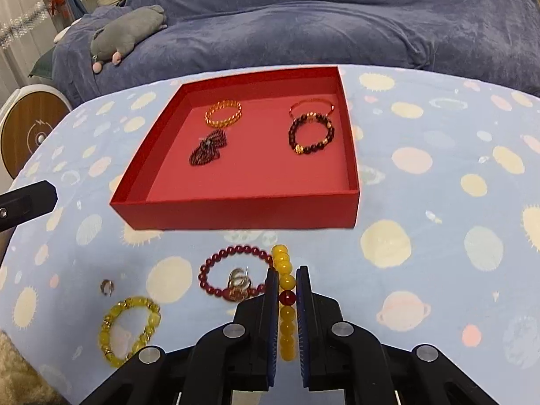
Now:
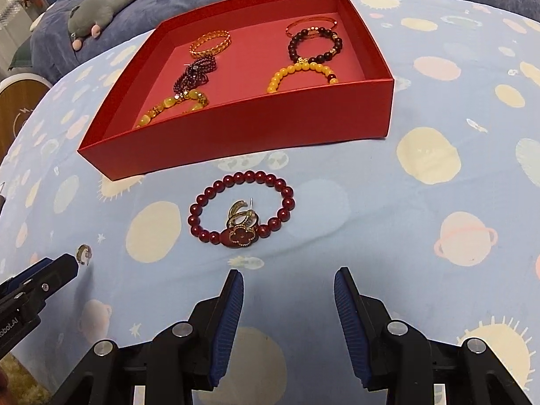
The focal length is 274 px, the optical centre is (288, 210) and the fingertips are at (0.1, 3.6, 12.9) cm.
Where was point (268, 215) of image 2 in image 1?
[258, 281]
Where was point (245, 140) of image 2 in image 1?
[247, 220]
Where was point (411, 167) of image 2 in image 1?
[370, 253]
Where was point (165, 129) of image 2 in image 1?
[185, 205]
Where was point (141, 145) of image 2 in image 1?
[164, 211]
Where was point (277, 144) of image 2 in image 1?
[271, 226]
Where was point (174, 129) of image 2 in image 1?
[192, 206]
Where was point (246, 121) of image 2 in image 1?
[248, 211]
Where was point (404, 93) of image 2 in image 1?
[377, 187]
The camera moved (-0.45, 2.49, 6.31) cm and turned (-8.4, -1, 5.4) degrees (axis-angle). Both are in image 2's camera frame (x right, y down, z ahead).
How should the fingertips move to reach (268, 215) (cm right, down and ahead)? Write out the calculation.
In image 1: (258, 281)
Lens distortion: small
Without the rotation = (258, 281) rotated by (8.4, 1, -5.4) degrees = (268, 242)
Parallax in y = 242 − 215 = 27 px
Pixels from centre = 242 − 210 = 32 px
Depth = (focal length × move down − pixels from centre × move ahead) / parallax = (274 × 2.49 − 32 × 6.31) / 27 = (682.26 − 201.92) / 27 = 480.34 / 27 = 17.8 cm
Right of the camera = (x − centre x) × depth / focal length = (268 − 288) × 17.8 / 274 = -1.3 cm
Down from the camera = (y − centre y) × depth / focal length = (215 − 210) × 17.8 / 274 = 0.3 cm
Offset = (right, down, depth) − fingertips = (-1.3, 0.3, 17.8) − (0.1, 3.6, 12.9) = (-1.4, -3.3, 4.9) cm
Between the fingers? no
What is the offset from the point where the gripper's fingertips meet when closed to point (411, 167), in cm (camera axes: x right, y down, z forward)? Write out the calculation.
In image 1: (370, 253)
Lens distortion: too large to triangulate
Depth by eye ≈ 16.5 cm
Right of the camera ≈ 8.0 cm
Down from the camera ≈ -2.8 cm
Offset = (right, down, depth) − fingertips = (8.0, -2.8, 16.5) − (0.1, 3.6, 12.9) = (7.9, -6.4, 3.6) cm
Between the fingers? no
